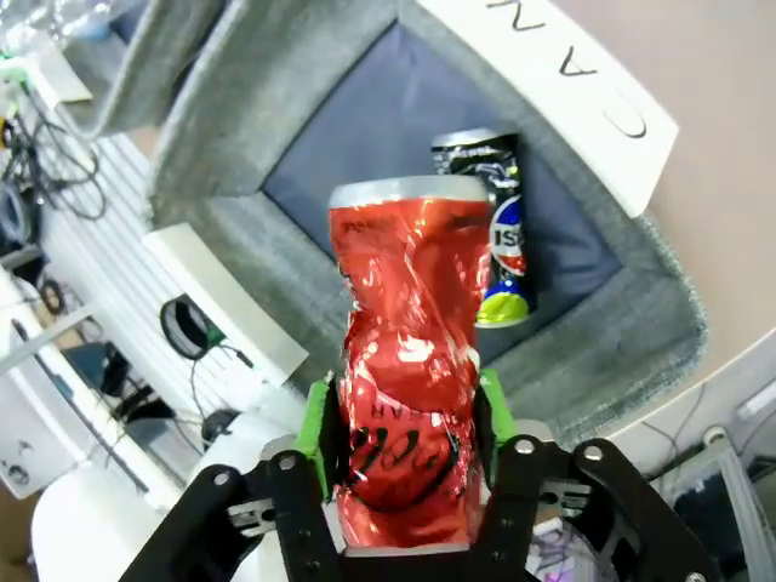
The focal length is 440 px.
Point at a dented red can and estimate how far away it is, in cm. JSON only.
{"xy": [408, 235], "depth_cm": 11.7}
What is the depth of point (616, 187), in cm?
15.0
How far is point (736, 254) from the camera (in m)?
0.23
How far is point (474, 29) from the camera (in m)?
0.15
